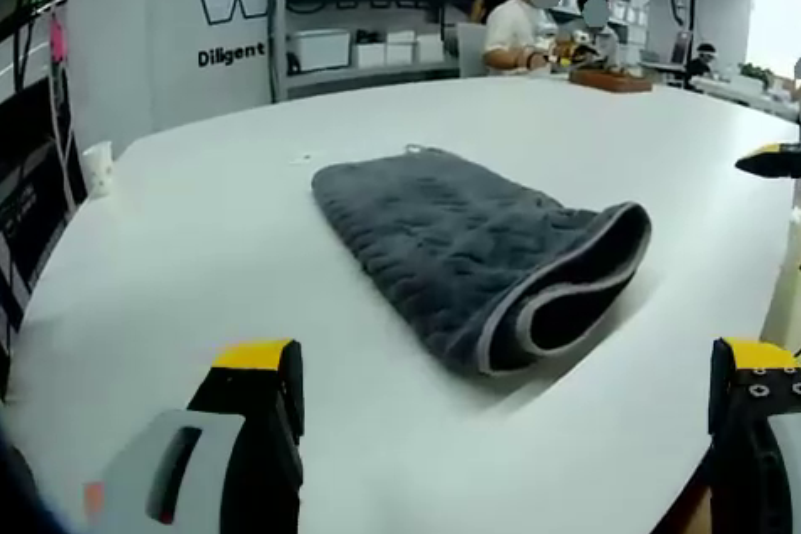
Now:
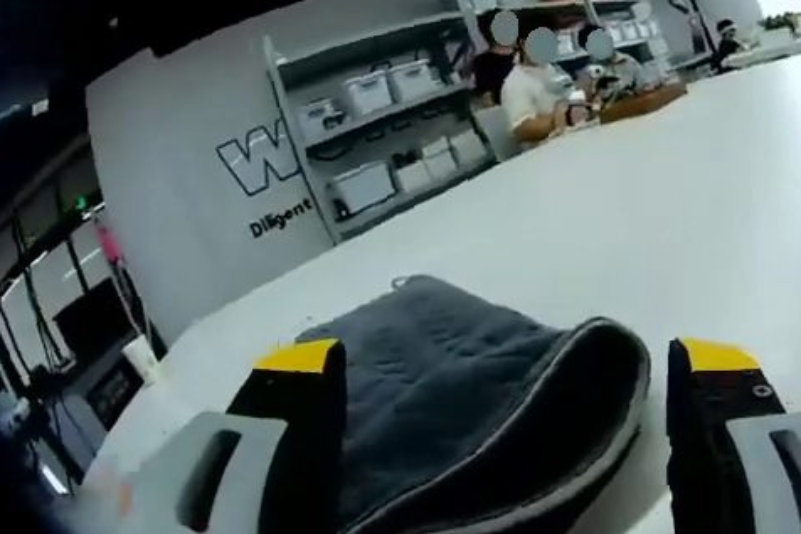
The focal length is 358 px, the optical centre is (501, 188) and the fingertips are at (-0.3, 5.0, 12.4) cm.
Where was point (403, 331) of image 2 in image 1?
[448, 183]
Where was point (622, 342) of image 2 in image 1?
[637, 219]
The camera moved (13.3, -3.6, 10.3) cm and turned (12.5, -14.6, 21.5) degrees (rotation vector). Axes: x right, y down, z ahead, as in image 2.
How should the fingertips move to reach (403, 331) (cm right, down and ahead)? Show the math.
Same point in image 1: (448, 183)
Lens distortion: small
Corrected for the turn = (448, 183) rotated by (-12.5, 14.6, -21.5) degrees = (555, 264)
Disparity in x = 555 − 403 = 152 px
Pixels from centre = 555 − 501 = 54 px
Depth = (focal length × move right − pixels from centre × move ahead) ÷ disparity = (358 × 13.3 − 54 × 10.3) ÷ 152 = (4761.4 − 556.2) ÷ 152 = 4205.2 ÷ 152 = 27.7 cm
Right of the camera ≈ -8.3 cm
Down from the camera ≈ 12.0 cm
From the fingertips = (right, down, depth) − fingertips = (-8.3, 12.0, 27.7) − (-0.3, 5.0, 12.4) = (-8.0, 7.0, 15.3) cm
Is that point where the fingertips would close? no
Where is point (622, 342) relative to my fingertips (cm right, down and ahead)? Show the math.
Same point in image 1: (637, 219)
Lens distortion: significant, but it mostly cancels in the depth
Corrected for the turn = (637, 219) rotated by (-12.5, 14.6, -21.5) degrees = (778, 228)
Disparity in x = 778 − 622 = 156 px
Pixels from centre = 778 − 501 = 277 px
Depth = (focal length × move right − pixels from centre × move ahead) ÷ disparity = (358 × 13.3 − 277 × 10.3) ÷ 156 = (4761.4 − 2853.1) ÷ 156 = 1908.3 ÷ 156 = 12.2 cm
Right of the camera ≈ 4.6 cm
Down from the camera ≈ 5.9 cm
From the fingertips = (right, down, depth) − fingertips = (4.6, 5.9, 12.2) − (-0.3, 5.0, 12.4) = (4.9, 0.9, -0.2) cm
Is that point where the fingertips would close? maybe
